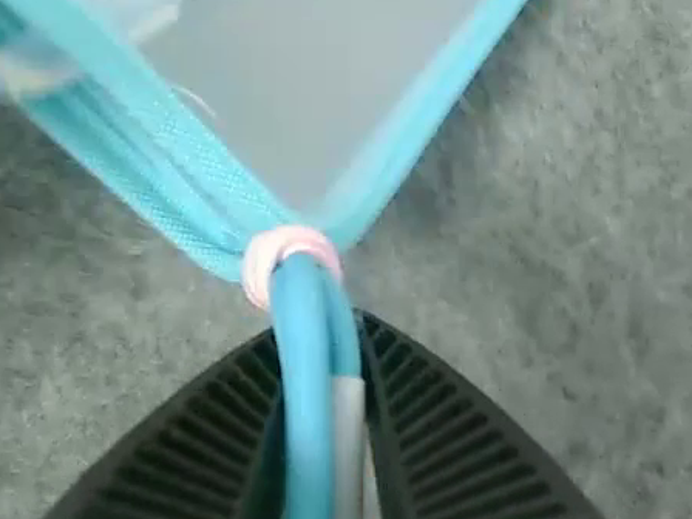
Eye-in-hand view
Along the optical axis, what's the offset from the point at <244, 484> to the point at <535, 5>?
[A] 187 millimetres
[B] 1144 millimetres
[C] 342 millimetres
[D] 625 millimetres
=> [A] 187 millimetres
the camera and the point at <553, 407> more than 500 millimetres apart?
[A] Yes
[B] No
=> [B] No
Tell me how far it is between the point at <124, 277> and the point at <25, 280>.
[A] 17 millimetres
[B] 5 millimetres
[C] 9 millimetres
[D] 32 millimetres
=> [D] 32 millimetres
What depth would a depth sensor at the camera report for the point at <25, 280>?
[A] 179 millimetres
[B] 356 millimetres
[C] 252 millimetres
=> [C] 252 millimetres
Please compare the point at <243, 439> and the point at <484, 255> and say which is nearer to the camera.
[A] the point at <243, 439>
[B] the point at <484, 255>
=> [A] the point at <243, 439>
